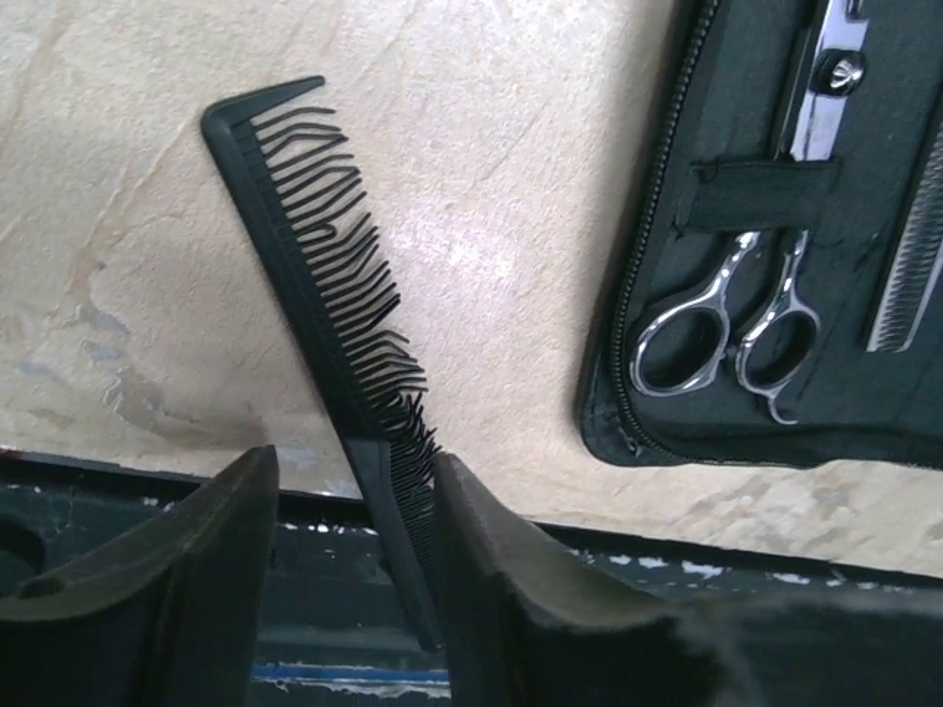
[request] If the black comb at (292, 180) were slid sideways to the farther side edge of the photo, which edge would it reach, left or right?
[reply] right
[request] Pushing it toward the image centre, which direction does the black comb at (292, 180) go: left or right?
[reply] right
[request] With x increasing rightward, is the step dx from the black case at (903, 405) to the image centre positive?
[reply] no
